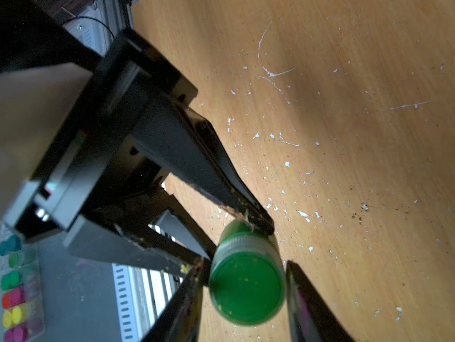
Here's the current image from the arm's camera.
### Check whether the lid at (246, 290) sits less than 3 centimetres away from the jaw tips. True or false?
true

